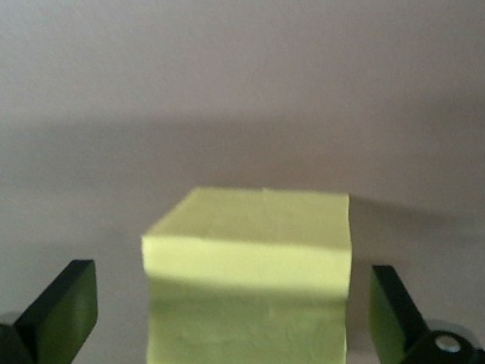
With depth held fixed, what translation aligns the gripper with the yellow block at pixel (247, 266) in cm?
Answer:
right by 0.6 centimetres; up by 1.9 centimetres
